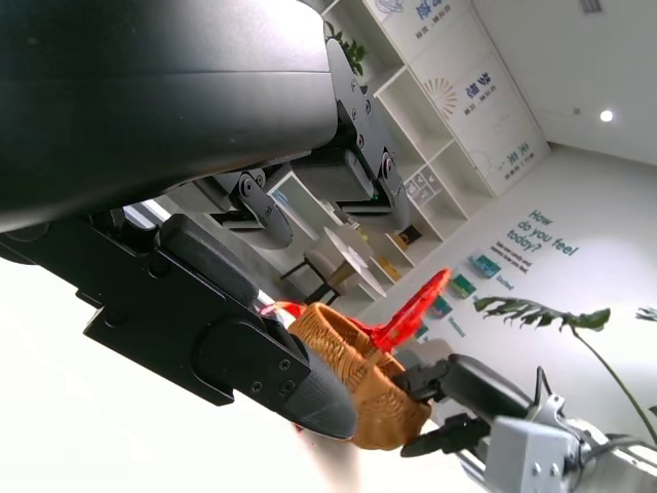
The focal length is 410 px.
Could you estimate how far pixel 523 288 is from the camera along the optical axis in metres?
3.292

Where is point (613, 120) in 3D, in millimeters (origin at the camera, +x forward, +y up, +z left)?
(3094, 968, -2148)

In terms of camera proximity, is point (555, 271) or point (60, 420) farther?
point (555, 271)

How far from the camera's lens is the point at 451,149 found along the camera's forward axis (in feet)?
13.169

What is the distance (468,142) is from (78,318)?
13.187 ft

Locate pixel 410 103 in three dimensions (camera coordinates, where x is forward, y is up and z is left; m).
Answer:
(3.943, 1.393, -0.741)

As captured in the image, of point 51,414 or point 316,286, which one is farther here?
point 316,286

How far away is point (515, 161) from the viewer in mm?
4025

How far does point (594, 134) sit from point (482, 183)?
1.038 m

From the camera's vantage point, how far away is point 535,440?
0.259 metres

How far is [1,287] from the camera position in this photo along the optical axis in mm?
278

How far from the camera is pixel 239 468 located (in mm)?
319

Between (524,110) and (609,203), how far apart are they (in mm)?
1222

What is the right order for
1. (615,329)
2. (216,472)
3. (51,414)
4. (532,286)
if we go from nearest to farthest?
(51,414)
(216,472)
(615,329)
(532,286)

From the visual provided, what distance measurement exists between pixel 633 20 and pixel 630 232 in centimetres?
141.6

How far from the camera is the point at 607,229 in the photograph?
121.50 inches

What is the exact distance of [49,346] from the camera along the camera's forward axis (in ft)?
0.885

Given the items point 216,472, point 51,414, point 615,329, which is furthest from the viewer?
point 615,329

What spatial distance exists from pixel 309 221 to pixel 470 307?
5.411ft

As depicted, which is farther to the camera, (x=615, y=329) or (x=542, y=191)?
(x=542, y=191)

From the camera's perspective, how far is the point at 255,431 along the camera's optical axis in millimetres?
374

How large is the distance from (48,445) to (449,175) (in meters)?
4.258

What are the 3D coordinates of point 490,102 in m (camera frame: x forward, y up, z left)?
(3.785, 1.351, -1.462)
